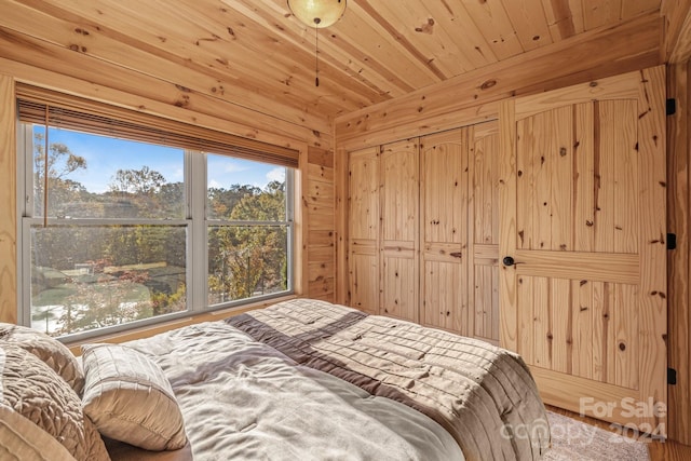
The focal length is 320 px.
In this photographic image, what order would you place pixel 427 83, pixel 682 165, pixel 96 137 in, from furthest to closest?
pixel 427 83 > pixel 96 137 > pixel 682 165

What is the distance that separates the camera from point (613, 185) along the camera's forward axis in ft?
6.60

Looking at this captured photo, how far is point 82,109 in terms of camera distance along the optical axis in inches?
80.4

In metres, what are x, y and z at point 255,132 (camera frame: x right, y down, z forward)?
(-0.84, -0.92, 2.96)

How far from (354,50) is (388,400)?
2347 mm

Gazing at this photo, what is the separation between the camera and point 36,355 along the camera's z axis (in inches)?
32.8

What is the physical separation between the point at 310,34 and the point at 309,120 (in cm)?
133

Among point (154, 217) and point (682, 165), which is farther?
point (154, 217)

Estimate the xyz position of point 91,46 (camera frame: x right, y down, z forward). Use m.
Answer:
(-1.64, -1.19, 2.04)

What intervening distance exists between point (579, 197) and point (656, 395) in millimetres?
1251

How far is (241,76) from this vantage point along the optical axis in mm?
2713

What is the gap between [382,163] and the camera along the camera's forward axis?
3.44 metres

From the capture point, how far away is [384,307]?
11.2 feet

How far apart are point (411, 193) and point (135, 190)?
240 cm

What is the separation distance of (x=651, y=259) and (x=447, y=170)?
1571 millimetres

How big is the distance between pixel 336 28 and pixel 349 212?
1.98 metres

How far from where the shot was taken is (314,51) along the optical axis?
2391mm

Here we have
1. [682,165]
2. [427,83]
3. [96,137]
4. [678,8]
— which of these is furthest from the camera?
[427,83]

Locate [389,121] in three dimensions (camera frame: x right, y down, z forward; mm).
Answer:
(458, -1142, 3312)

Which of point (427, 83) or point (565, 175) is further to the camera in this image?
point (427, 83)

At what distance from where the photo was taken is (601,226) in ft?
6.71

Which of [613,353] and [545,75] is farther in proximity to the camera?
[545,75]

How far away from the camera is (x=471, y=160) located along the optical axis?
281cm
